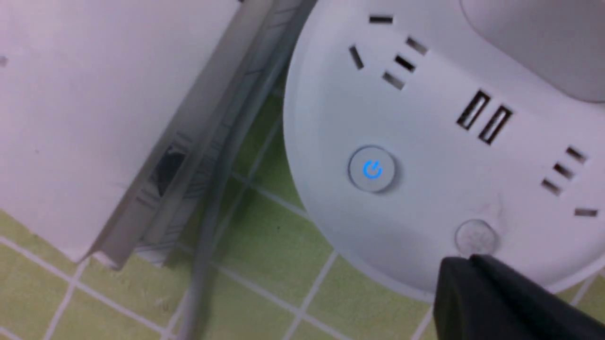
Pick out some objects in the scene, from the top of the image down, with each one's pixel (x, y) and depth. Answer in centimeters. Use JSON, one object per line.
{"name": "gray cable", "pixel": [278, 60], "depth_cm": 16.8}
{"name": "white plastic box", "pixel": [109, 110], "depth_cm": 14.1}
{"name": "round white plastic device", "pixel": [413, 141], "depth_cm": 14.3}

